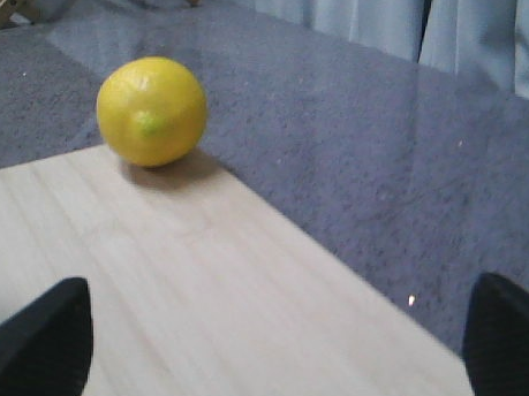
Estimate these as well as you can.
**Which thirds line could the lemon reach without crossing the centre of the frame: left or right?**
left

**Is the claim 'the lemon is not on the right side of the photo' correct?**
yes

